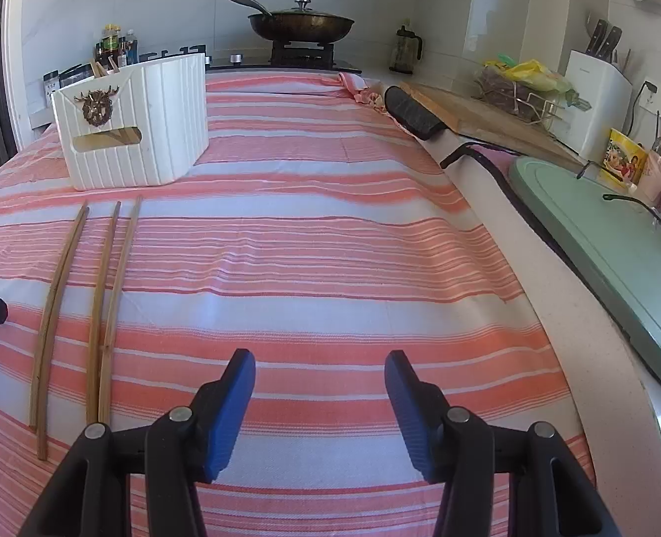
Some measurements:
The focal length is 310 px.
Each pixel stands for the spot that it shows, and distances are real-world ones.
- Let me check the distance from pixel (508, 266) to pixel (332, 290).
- 13.9cm
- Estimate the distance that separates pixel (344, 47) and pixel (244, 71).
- 60.2cm
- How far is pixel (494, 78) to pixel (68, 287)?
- 83.4cm
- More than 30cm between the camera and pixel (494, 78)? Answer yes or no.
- yes
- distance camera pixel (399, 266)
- 20.8cm
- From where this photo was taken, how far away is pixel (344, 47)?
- 97.8cm
